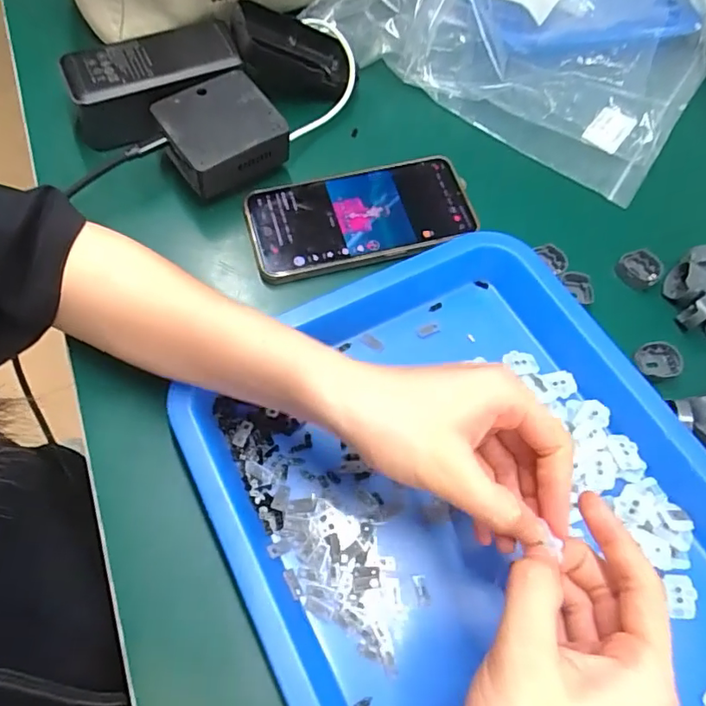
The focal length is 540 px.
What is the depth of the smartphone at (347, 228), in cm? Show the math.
Edge pixels: (251, 240), (466, 196)
Real size across the view ~ 16.2 cm
Size in the image = sqrt((466 - 251)**2 + (240 - 196)**2) = 219 px
Distance from the camera = focal length * real size / size in the image = 540 * 16.2 / 219 = 39.9 cm
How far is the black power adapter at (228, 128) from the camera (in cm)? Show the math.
Edge pixels: (168, 157), (277, 109)
Real size across the view ~ 8.8 cm
Size in the image = sqrt((277 - 168)**2 + (157 - 109)**2) = 119 px
Distance from the camera = focal length * real size / size in the image = 540 * 8.8 / 119 = 39.9 cm
